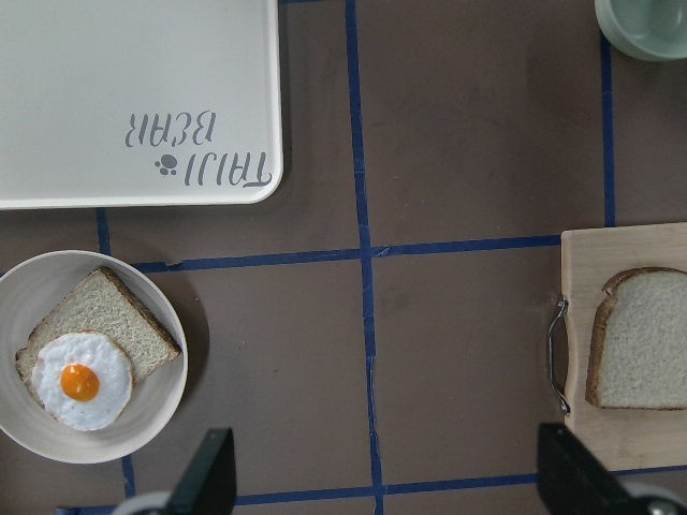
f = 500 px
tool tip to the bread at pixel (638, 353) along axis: 30.0 centimeters
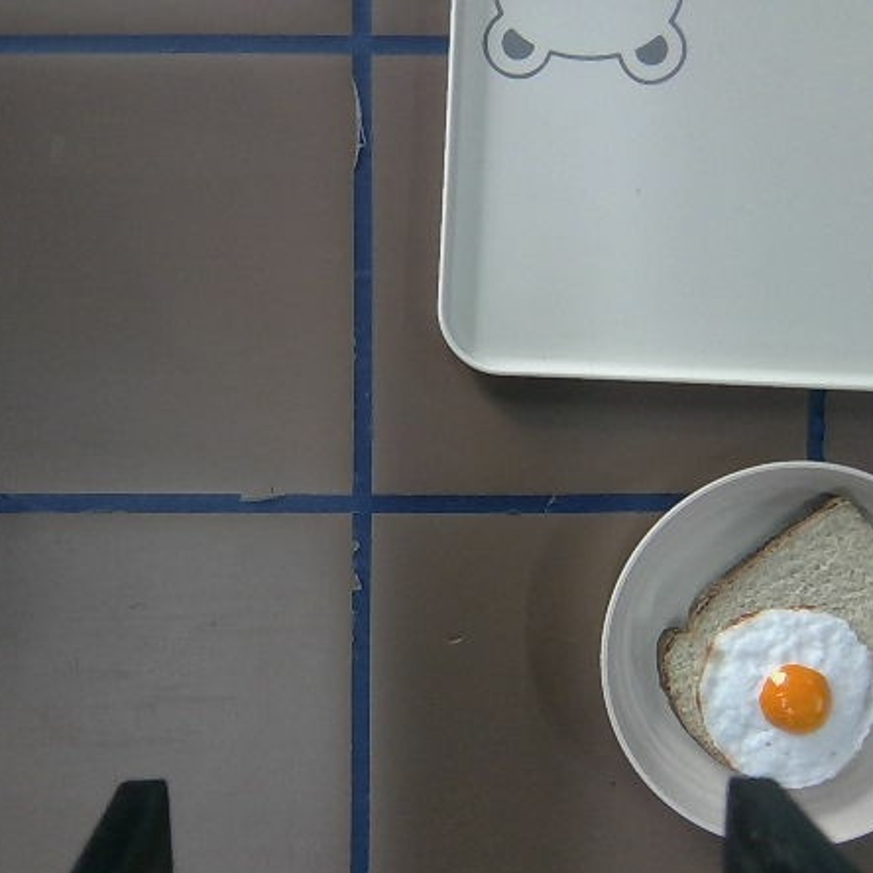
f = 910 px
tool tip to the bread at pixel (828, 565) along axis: 30.4 centimeters
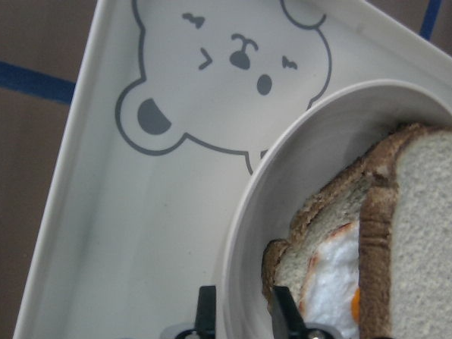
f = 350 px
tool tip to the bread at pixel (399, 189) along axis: 2.9 centimeters
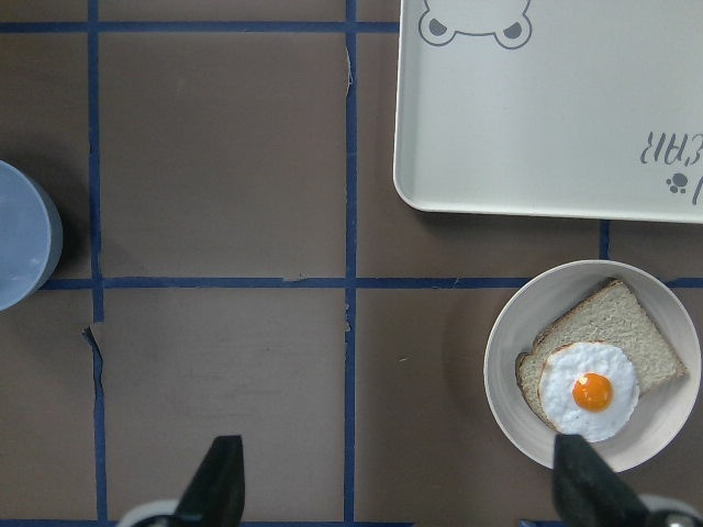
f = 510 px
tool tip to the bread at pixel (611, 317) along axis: 30.4 centimeters
